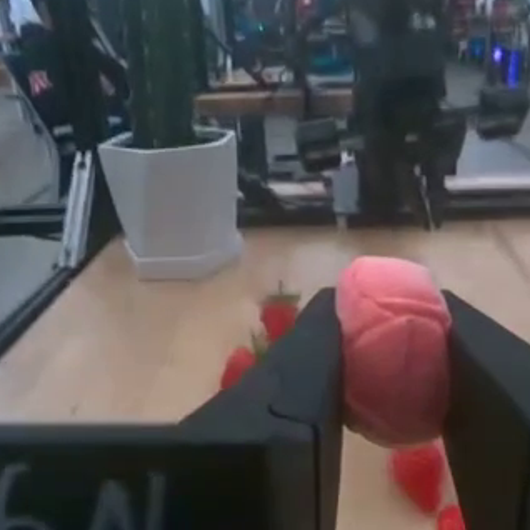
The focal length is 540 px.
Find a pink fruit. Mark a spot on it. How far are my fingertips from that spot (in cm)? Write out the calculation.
Where the fingertips would meet: pixel (376, 326), depth ≈ 10.9 cm
Pink fruit: pixel (395, 344), depth ≈ 8.7 cm
Forward = object depth - fingertip depth = 8.7 - 10.9 = -2.2 cm
Right of the fingertips ≈ 0.1 cm
Down from the fingertips ≈ -0.1 cm
Distance = √(forward² + right² + down²) = √((-2.2)² + 0.1² + (-0.1)²) = 2.2 cm
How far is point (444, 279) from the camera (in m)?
0.557
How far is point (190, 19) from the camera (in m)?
0.527
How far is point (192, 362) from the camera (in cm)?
44.0
